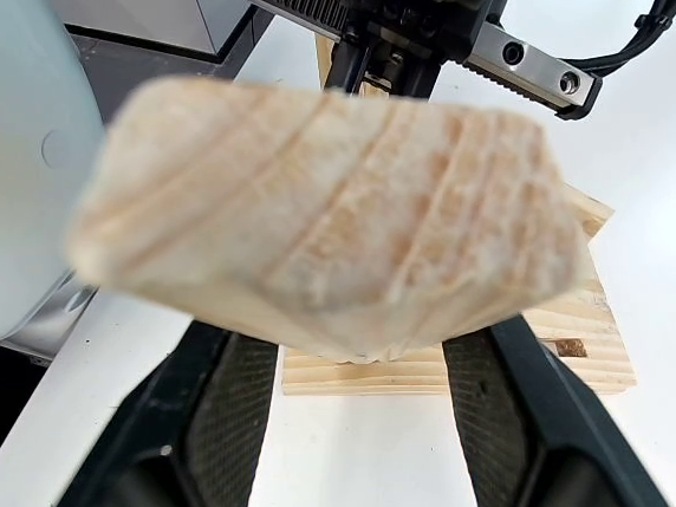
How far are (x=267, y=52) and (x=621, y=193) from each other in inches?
15.32

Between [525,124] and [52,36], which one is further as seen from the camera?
[52,36]

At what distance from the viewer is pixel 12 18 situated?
168 millimetres

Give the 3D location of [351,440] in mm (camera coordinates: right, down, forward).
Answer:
(9, 118, 220)

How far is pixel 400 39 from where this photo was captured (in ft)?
0.453

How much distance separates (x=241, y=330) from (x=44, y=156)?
0.660 feet

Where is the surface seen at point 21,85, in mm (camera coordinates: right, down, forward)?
(-148, -78, 179)

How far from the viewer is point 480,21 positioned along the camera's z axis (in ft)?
0.405

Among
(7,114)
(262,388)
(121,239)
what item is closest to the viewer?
(121,239)

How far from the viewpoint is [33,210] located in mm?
199

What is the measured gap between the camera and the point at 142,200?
5.5cm

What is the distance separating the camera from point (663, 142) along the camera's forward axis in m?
0.348

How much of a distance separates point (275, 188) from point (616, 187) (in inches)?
14.80

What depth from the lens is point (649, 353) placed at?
24.2 cm

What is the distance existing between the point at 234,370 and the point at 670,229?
384 mm

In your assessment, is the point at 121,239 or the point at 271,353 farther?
the point at 271,353

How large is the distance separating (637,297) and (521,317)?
0.278 meters

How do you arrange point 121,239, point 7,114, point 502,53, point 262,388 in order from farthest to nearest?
point 7,114 > point 502,53 > point 262,388 > point 121,239

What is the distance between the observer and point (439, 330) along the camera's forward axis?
0.066 m

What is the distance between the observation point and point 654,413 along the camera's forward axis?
22.3 centimetres

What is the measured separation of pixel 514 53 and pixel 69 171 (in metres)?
0.234

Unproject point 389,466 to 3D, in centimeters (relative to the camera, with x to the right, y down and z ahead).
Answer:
(3.2, 13.0, 21.2)

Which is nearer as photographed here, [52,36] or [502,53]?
[502,53]
